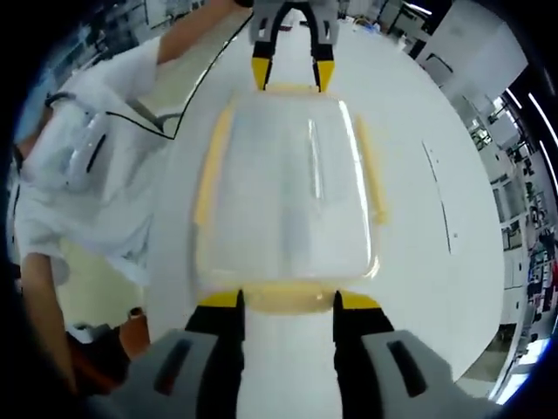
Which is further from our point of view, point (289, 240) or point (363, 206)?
point (363, 206)

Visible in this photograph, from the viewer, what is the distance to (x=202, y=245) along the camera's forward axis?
0.207 meters

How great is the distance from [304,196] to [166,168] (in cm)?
21.5

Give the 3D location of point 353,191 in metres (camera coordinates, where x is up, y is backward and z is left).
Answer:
(0.031, -0.266, -0.098)

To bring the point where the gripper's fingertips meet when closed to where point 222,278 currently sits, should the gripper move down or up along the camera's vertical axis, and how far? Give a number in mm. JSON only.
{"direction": "down", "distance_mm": 24}

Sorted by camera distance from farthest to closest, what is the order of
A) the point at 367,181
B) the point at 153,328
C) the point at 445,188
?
the point at 445,188 → the point at 367,181 → the point at 153,328

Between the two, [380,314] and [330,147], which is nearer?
[380,314]

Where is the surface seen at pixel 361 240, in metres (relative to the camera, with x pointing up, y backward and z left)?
(-0.040, -0.244, -0.103)

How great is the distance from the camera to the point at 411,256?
9.85 inches

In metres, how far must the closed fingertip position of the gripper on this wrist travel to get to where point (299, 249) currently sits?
0.099

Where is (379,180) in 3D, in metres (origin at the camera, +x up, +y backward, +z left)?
(0.055, -0.282, -0.155)

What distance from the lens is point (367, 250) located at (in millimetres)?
241

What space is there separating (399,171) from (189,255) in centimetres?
37.5

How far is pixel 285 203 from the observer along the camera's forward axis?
0.790 ft

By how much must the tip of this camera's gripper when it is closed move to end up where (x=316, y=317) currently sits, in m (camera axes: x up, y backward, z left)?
(-0.076, -0.074, -0.024)

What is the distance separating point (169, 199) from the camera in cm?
21.8

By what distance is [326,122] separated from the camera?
303 mm

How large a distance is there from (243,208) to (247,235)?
3.5 cm

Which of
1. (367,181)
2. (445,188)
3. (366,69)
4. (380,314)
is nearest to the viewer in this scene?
(380,314)

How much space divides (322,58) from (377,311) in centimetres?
22.9

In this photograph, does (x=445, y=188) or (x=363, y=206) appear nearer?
(x=363, y=206)

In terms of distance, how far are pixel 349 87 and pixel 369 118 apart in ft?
0.376

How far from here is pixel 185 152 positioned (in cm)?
24.3

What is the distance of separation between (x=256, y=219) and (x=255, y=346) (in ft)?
0.537

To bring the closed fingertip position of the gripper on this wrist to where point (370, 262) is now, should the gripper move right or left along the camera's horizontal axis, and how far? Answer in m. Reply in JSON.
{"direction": "right", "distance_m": 0.104}

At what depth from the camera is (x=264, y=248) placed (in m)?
0.218

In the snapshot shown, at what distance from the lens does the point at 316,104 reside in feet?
1.042
